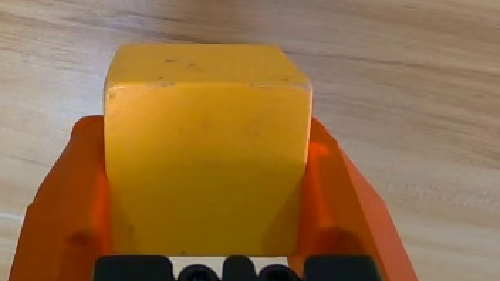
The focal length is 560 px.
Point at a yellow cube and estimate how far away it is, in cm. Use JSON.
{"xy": [208, 121], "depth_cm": 11.3}
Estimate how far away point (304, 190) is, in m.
0.119
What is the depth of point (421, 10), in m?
0.230
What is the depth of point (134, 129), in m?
0.114
